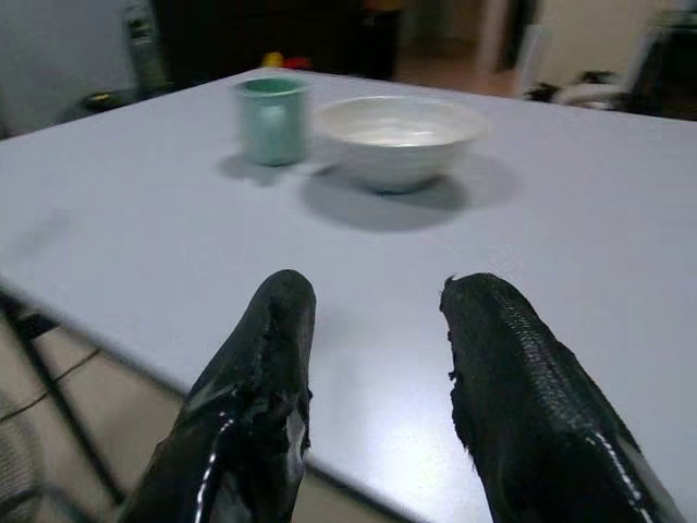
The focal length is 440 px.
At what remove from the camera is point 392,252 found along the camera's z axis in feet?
1.118

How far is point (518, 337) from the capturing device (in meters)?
0.070

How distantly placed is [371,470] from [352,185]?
288 mm

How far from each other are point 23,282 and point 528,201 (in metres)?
0.418

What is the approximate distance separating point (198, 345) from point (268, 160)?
0.860 ft

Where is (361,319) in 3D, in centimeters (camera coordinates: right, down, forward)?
(0.8, 3.8, 27.7)

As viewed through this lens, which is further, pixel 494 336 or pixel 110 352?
pixel 110 352

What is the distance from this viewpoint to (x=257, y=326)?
0.075 m

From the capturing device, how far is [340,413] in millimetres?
225

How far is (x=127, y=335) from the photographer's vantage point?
0.275 meters

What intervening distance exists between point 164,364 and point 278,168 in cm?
27.3

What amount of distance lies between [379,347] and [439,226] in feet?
0.493

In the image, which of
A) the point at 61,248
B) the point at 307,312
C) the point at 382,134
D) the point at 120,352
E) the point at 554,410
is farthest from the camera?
the point at 382,134

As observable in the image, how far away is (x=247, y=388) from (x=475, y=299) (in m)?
0.046

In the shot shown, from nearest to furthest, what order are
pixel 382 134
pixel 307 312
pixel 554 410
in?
pixel 554 410, pixel 307 312, pixel 382 134

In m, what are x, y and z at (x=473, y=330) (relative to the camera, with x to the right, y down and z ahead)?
(0.023, 0.013, 0.082)

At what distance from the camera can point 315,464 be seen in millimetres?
205

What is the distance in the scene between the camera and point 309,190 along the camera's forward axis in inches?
17.02

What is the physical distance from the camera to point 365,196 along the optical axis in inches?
16.47

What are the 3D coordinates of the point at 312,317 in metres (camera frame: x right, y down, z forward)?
(-0.008, 0.014, 0.102)

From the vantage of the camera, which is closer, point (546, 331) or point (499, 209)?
point (546, 331)

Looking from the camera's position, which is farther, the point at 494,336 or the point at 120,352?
the point at 120,352

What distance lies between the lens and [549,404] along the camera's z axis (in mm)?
59
